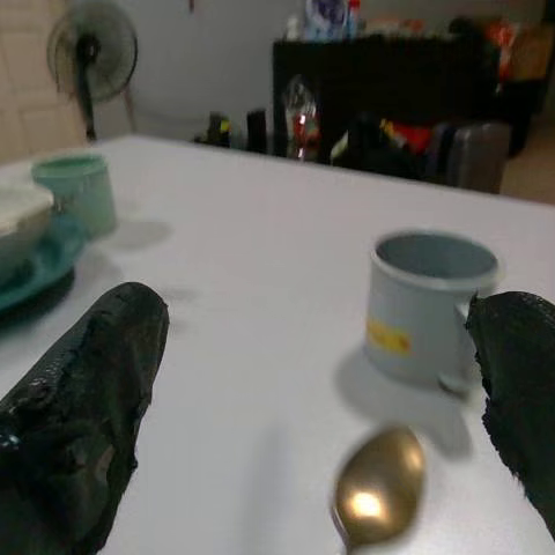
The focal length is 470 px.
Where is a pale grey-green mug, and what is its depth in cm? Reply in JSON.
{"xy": [429, 294], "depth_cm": 25.4}
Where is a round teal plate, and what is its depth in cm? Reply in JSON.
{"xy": [57, 253], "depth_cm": 40.7}
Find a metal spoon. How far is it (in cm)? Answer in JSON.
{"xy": [380, 480], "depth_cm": 21.7}
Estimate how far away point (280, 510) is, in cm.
21.7
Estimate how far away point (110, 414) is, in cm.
7.0
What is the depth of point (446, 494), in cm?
22.2
